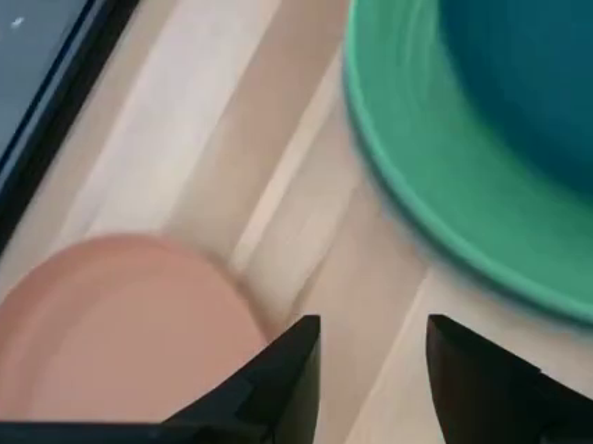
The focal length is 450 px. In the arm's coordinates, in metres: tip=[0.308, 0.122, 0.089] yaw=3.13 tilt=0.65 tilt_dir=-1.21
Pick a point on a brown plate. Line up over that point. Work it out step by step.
Brown plate: pixel (104, 326)
Spot straight below the gripper: (411, 349)
Offset right in the picture ≈ -0.162 m
Offset up in the picture ≈ 0.014 m
Picture right, in the arm's axes = (cos(yaw), sin(yaw)) = (cos(3.13), sin(3.13)) = (-1.000, 0.012)
Picture up, in the arm's axes = (-sin(yaw), cos(yaw)) = (-0.012, -1.000)
Move = offset right × picture right + offset up × picture up = -0.162 × (-1.000, 0.012) + 0.014 × (-0.012, -1.000) = (0.162, -0.016) m
Target = tip + move = (0.308, 0.122) + (0.162, -0.016) = (0.470, 0.106) m
Distance to move = √(0.162² + (-0.016)²) = 0.163 m
Already lined up (within 0.02 m)? 0.163 ≥ 0.02, so no
